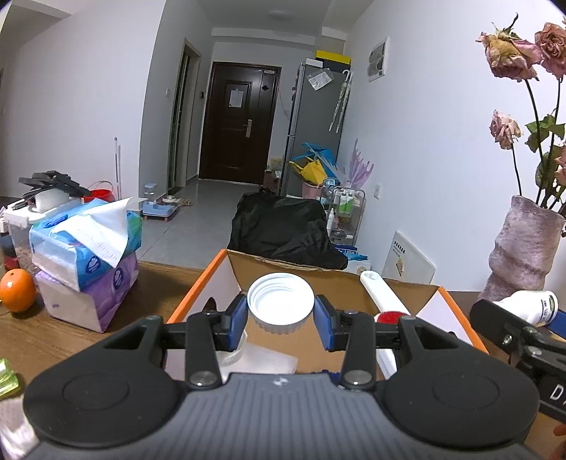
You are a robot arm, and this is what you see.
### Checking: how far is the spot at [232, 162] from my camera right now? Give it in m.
4.40 m

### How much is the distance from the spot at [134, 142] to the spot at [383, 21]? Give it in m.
2.49 m

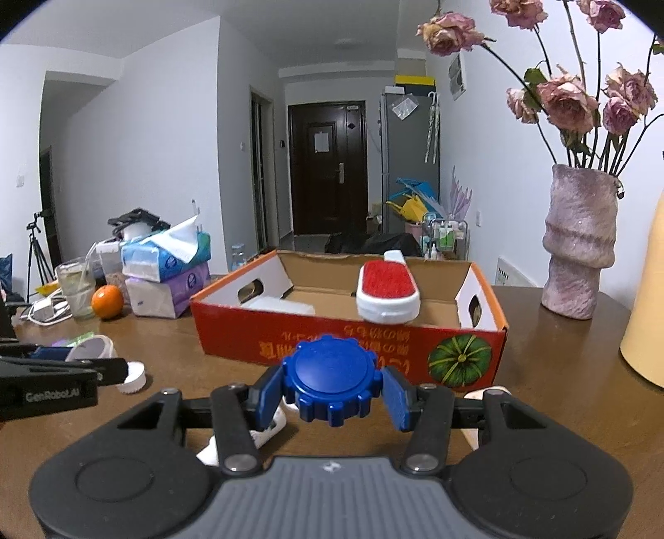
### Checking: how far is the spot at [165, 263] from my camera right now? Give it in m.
0.42 m

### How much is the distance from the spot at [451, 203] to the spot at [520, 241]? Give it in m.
1.26 m

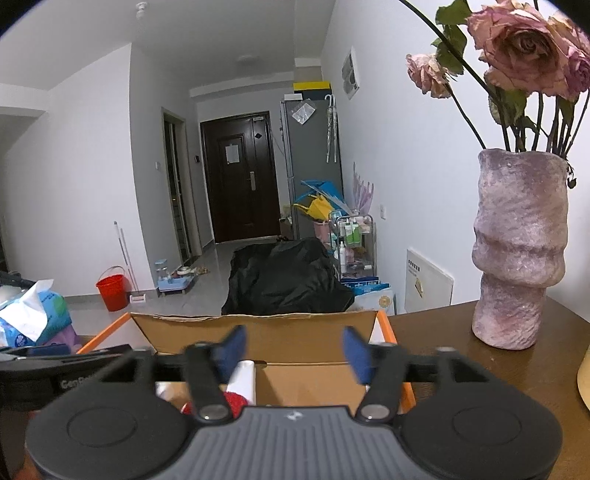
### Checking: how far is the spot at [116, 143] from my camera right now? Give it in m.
2.02 m

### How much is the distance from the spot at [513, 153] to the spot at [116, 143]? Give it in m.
2.87 m

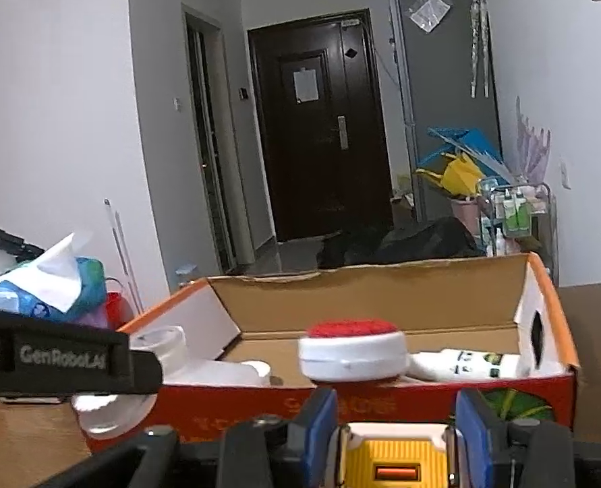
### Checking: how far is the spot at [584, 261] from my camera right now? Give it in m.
1.48 m

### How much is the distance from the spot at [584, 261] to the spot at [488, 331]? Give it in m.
1.31 m

